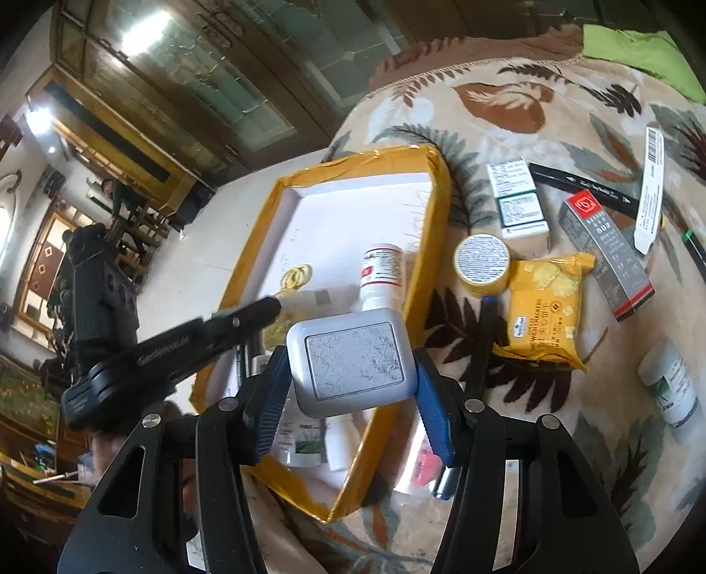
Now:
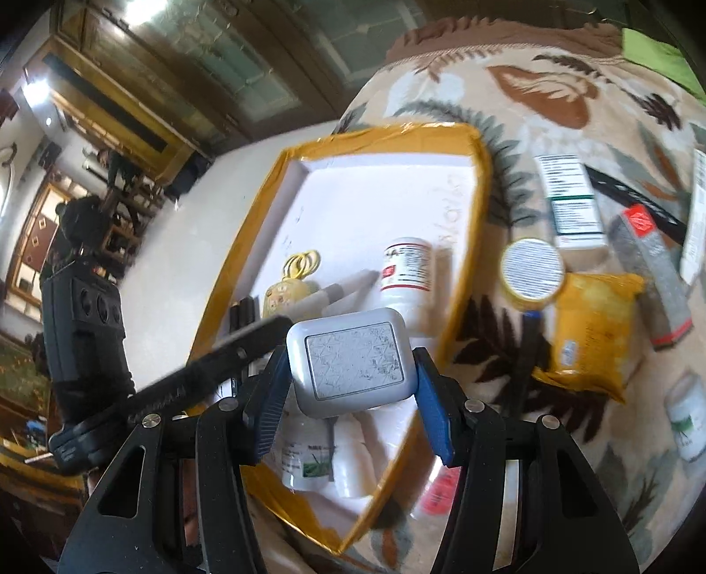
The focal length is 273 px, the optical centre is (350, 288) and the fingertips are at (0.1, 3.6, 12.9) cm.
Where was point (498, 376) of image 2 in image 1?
[464, 356]
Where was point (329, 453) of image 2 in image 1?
[321, 432]
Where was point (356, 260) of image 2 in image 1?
[342, 269]
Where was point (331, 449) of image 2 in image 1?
[323, 428]
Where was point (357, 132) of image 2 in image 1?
[340, 159]
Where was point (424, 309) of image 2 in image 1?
[397, 302]
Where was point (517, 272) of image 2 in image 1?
[468, 263]
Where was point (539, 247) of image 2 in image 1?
[488, 241]
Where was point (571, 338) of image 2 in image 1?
[522, 314]
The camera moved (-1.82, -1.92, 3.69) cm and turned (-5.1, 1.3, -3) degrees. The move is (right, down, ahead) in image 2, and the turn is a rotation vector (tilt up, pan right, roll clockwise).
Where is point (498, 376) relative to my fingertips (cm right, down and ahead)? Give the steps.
Same point in image 1: (464, 356)
Lens distortion: too large to triangulate
Estimated depth ≈ 14.6 cm
Right of the camera ≈ 9.2 cm
Down from the camera ≈ 5.5 cm
Offset = (right, down, depth) - fingertips = (9.2, 5.5, 14.6) - (0.1, 3.6, 12.9) = (9.1, 1.9, 1.7) cm
Between the fingers? no
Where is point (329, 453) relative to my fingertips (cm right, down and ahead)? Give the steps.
Same point in image 1: (321, 432)
Lens distortion: too large to triangulate
Estimated depth ≈ 15.7 cm
Right of the camera ≈ -1.4 cm
Down from the camera ≈ 10.9 cm
Offset = (right, down, depth) - fingertips = (-1.4, 10.9, 15.7) - (0.1, 3.6, 12.9) = (-1.5, 7.3, 2.8) cm
Between the fingers? no
